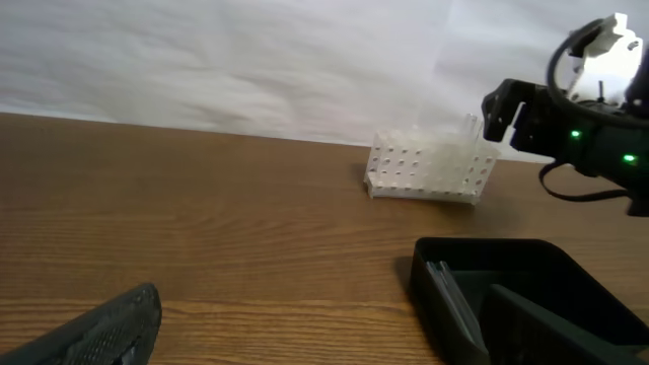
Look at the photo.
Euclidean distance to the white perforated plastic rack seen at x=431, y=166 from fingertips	43.2 centimeters.
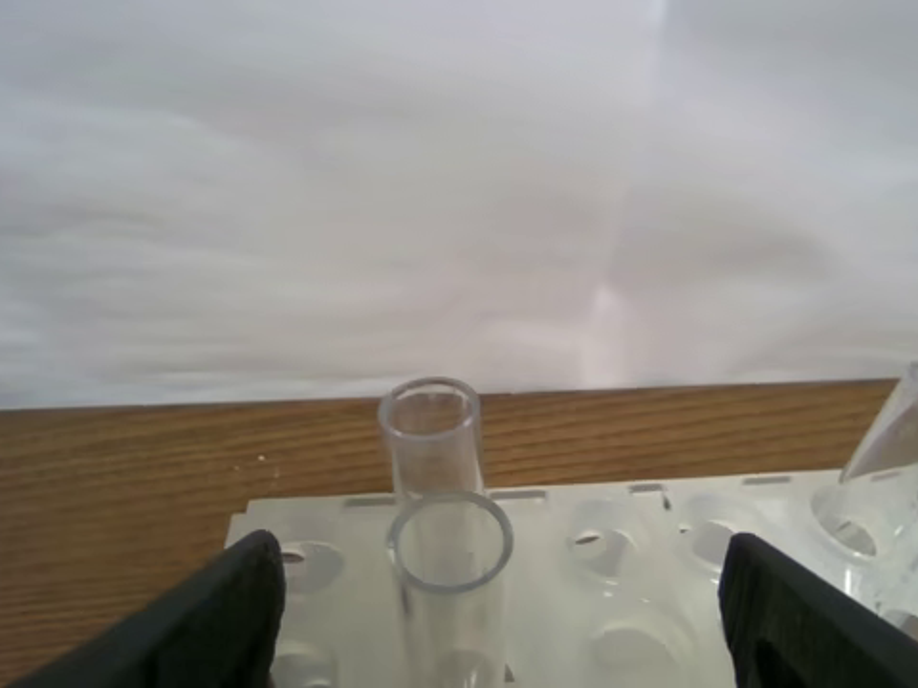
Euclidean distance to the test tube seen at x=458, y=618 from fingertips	3.2 centimeters.
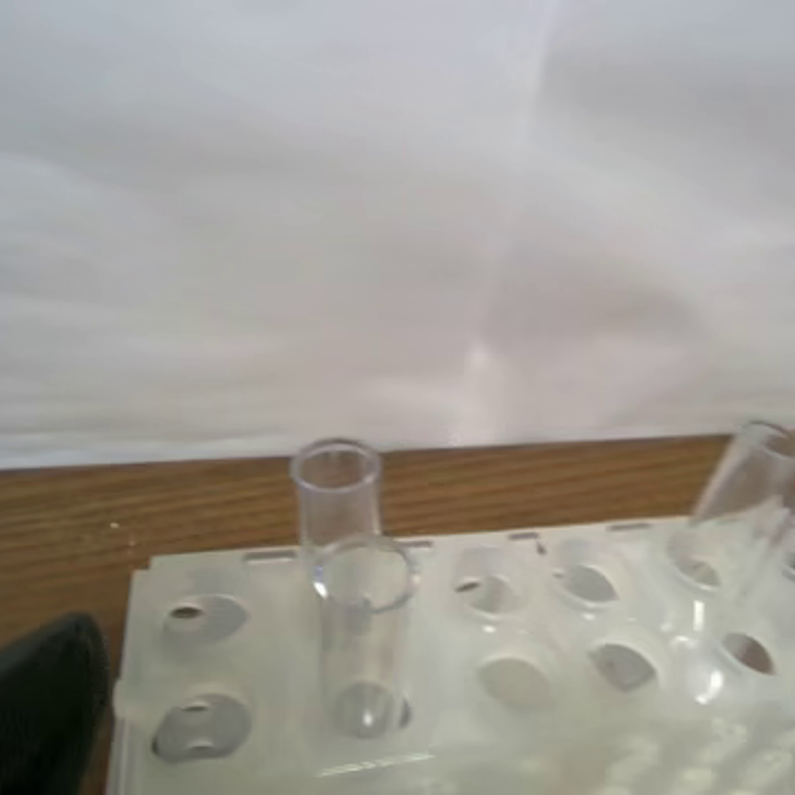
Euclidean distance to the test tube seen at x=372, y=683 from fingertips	6.1 centimeters.
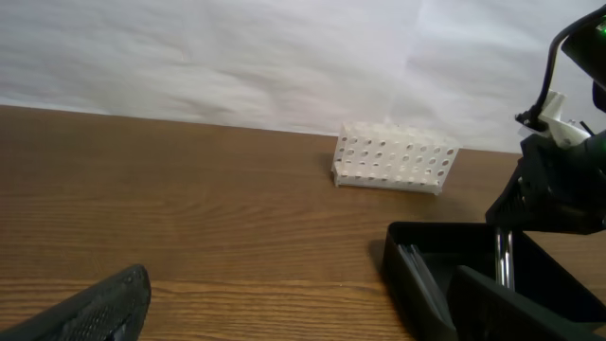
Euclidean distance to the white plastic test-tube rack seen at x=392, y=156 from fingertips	42.4 centimeters.
